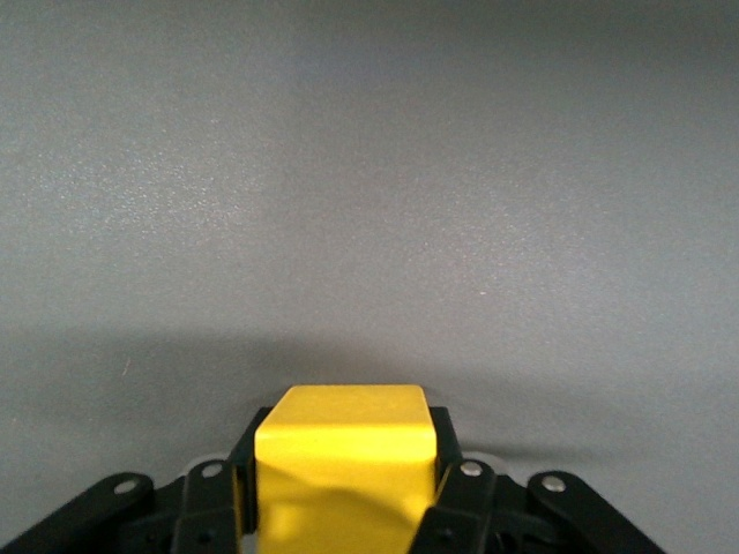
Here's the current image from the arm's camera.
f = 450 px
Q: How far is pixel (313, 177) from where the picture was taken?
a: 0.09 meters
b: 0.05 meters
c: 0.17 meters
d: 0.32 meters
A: c
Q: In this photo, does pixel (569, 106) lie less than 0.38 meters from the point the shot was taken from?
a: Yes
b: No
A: a
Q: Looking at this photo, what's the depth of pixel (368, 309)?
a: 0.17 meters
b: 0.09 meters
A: a
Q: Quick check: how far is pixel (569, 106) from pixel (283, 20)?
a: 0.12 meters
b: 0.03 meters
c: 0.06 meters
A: a
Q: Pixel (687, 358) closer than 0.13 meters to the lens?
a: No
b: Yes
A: a
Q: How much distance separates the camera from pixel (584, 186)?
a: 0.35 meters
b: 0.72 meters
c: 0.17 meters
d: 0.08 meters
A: c
